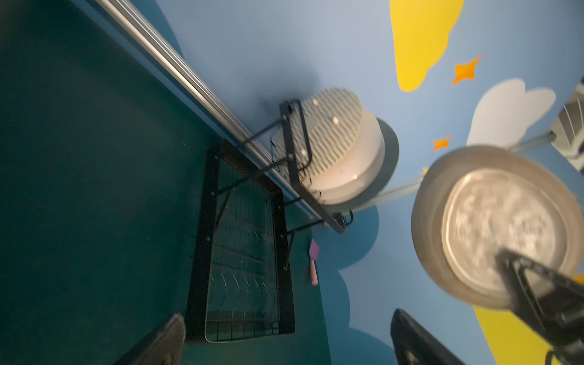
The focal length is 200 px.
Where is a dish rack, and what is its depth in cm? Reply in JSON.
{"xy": [240, 303], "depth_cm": 46.8}
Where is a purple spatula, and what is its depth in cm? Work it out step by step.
Position in the image: (313, 251)
Edge pixels: (312, 284), (314, 241)
Size in pixels = √((314 - 312)² + (284 - 241)²) = 43 px
Actual size ≈ 17.8 cm
Depth = focal length · actual size / size in pixels = 200 · 17.8 / 43 = 82.8 cm
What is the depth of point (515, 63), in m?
0.507
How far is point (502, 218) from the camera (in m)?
0.237
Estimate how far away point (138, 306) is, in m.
0.298
